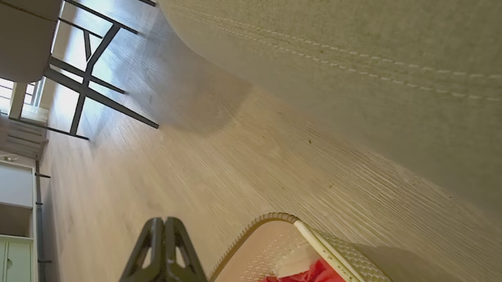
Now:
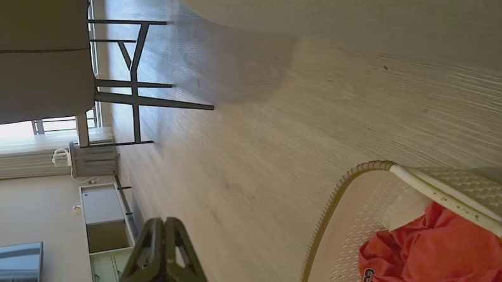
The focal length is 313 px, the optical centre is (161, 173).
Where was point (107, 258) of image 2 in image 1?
[1, 242]
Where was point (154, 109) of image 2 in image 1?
[99, 108]
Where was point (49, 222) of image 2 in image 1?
out of view
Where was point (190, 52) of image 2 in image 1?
[152, 67]
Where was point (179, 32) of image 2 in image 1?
[147, 46]
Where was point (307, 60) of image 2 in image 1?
[252, 112]
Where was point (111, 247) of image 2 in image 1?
[8, 232]
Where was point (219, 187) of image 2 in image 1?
[139, 201]
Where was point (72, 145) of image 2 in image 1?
out of view
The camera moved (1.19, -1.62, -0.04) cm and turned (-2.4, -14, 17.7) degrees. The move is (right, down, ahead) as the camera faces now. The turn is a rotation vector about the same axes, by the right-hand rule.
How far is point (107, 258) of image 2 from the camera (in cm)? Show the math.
Same point in image 1: (1, 242)
Lens distortion: small
Corrected for the turn = (1, 242) rotated by (2.4, 14, -17.7) degrees = (112, 254)
Disparity in x = 112 - 107 = 5 px, too small to triangulate
Depth ~ 226.6 cm
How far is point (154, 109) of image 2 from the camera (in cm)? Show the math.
Same point in image 1: (99, 108)
Lens distortion: small
Corrected for the turn = (99, 108) rotated by (2.4, 14, -17.7) degrees = (156, 106)
Disparity in y = 106 - 109 = -3 px, too small to triangulate
Depth ~ 193.9 cm
